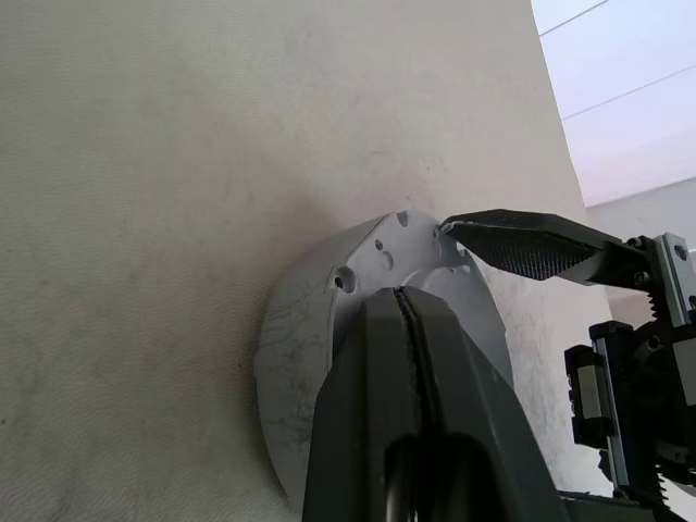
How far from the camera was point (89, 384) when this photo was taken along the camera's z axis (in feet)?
0.271

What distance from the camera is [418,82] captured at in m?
0.221

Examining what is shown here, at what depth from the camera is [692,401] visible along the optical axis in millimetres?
127

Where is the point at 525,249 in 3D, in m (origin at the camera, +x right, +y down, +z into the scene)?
(0.061, -0.005, 0.146)

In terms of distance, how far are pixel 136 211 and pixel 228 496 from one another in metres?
0.069

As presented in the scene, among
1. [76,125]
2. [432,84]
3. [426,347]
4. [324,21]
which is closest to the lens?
[426,347]

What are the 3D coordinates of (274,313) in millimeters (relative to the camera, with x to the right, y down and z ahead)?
(-19, 13, 108)

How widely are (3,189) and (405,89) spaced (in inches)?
6.84

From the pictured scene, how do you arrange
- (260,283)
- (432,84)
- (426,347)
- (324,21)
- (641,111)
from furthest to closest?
(641,111), (432,84), (324,21), (260,283), (426,347)

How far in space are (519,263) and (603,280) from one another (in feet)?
0.115

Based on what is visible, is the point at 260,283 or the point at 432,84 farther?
the point at 432,84

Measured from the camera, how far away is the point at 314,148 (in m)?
0.146

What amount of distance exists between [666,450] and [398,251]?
0.107 meters

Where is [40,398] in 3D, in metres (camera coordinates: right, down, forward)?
(-0.056, 0.025, 0.076)

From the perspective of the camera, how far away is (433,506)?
0.061 metres

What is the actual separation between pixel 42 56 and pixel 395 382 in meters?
0.098

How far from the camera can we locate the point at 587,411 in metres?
0.146

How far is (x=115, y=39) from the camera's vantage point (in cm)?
10.2

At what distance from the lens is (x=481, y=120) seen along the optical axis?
28.2 cm

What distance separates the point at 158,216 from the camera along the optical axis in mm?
101

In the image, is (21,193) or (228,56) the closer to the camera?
(21,193)

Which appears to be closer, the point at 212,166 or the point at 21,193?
the point at 21,193

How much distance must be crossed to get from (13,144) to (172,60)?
1.85 inches
